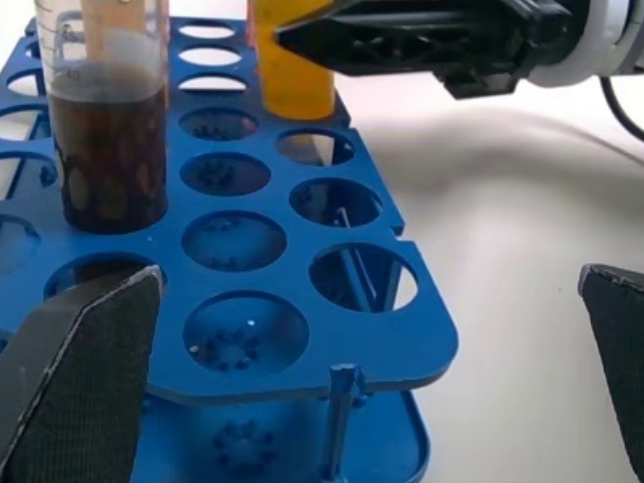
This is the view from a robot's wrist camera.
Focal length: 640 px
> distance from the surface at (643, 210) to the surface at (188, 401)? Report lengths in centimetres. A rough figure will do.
Approximately 25 centimetres.
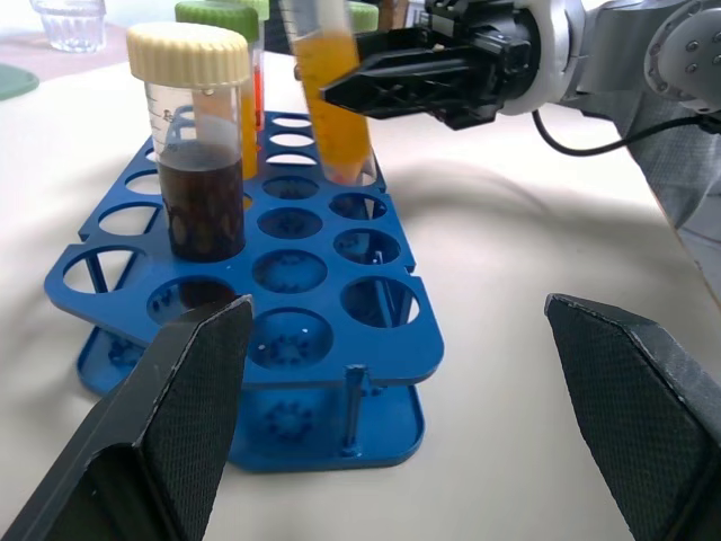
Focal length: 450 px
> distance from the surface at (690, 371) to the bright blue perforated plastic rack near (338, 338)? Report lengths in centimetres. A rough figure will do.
Approximately 10 centimetres.
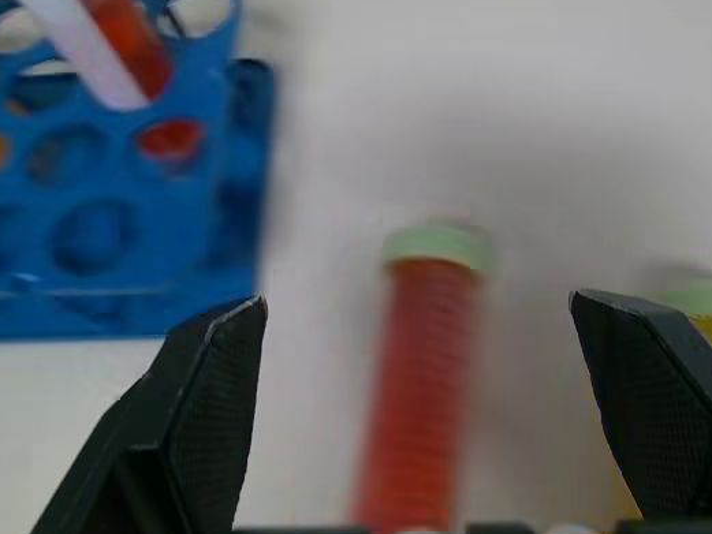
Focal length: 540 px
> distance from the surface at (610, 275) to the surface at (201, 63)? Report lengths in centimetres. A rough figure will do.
Approximately 15 centimetres.
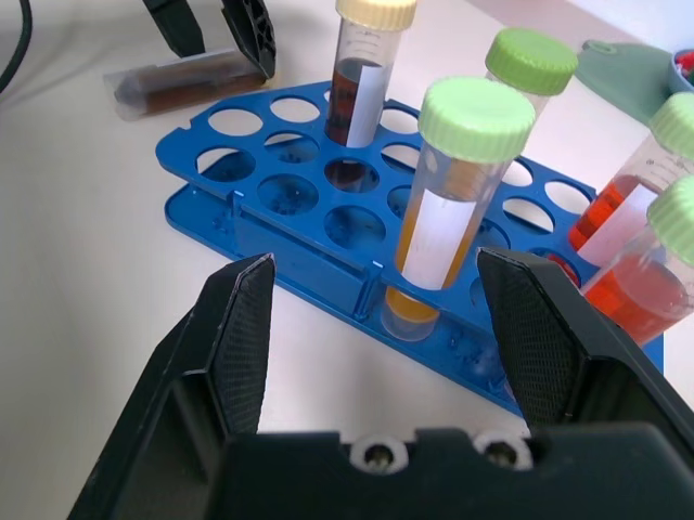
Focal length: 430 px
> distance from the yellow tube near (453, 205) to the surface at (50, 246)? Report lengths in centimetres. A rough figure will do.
Approximately 19 centimetres.
